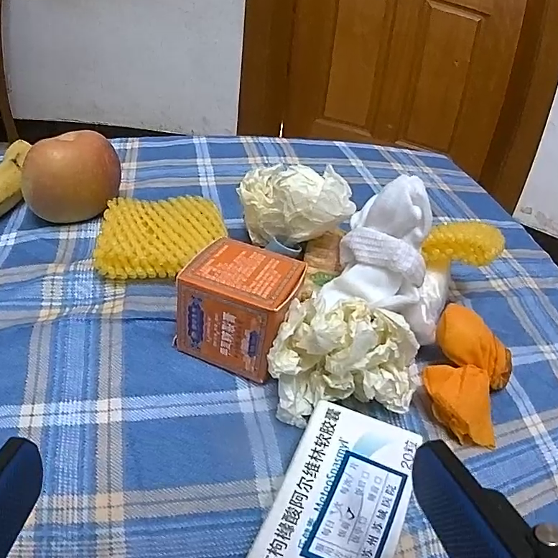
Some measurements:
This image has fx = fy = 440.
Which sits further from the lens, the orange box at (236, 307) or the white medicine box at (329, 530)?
The orange box sits farther back.
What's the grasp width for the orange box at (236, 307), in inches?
Best guess: 1.9 in.
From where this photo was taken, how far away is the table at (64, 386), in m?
Somewhere near 0.199 m.
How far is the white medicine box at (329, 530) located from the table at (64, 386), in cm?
It comes to 13.5 cm.
